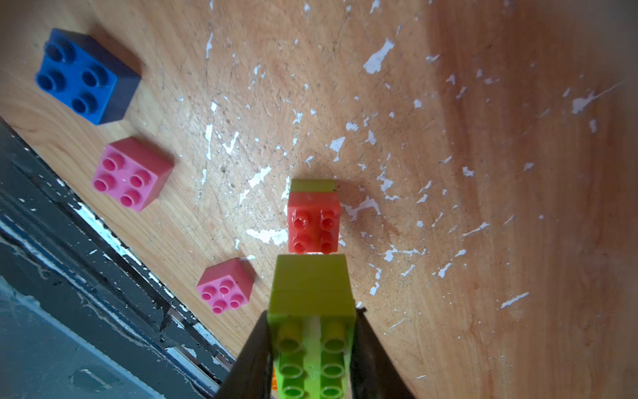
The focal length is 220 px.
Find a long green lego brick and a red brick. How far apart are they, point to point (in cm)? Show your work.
Long green lego brick: at (313, 286), depth ≈ 8.8 cm
Red brick: at (314, 222), depth ≈ 13.4 cm
Difference in the image plane ≈ 1.8 cm
Depth difference = 13.4 - 8.8 = 4.6 cm
Distance = √(difference in the image plane² + depth difference²) = √(1.8² + 4.6²) = 4.9 cm
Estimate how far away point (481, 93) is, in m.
0.143
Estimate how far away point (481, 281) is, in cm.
21.2
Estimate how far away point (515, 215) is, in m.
0.182
